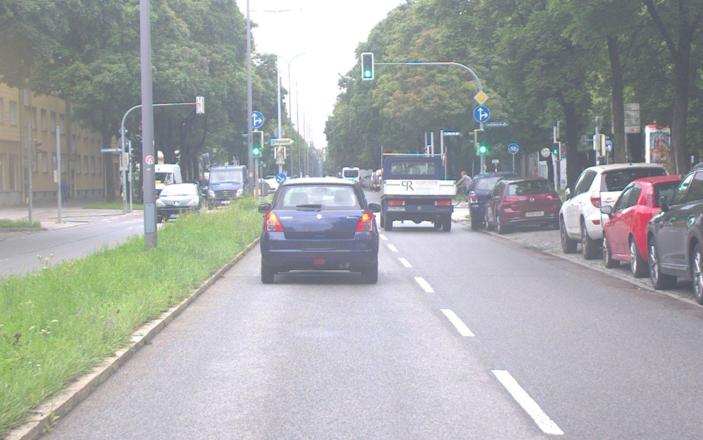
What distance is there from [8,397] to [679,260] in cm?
1421

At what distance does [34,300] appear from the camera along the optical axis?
14.0m

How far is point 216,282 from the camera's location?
2131cm

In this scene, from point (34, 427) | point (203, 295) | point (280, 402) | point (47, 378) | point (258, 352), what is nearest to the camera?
point (34, 427)

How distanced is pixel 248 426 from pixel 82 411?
3.57 feet

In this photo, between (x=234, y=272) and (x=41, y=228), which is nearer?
(x=234, y=272)

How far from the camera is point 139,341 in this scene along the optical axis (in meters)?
13.5

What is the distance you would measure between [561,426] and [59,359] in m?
3.28

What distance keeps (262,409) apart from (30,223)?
45.5 m

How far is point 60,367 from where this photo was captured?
10294 millimetres

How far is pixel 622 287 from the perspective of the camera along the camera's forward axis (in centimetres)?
2271

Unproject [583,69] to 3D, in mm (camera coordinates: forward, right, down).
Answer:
(44127, 6296, -4049)

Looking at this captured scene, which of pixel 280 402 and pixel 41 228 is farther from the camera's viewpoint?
pixel 41 228

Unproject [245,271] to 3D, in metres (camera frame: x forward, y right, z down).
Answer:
(26.00, -1.70, 0.81)

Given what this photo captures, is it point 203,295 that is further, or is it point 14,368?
point 203,295

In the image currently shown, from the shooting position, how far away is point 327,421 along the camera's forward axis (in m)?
10.3

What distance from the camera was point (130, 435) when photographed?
9680mm

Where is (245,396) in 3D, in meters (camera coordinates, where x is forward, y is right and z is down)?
(11.33, -0.73, 1.22)

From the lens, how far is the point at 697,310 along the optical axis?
19.0 metres

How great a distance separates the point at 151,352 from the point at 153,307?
165cm

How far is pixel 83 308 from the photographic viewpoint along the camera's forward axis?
13.6 metres

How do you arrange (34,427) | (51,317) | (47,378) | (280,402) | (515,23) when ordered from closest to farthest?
(34,427) → (47,378) → (280,402) → (51,317) → (515,23)

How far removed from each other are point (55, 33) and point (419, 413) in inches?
1484
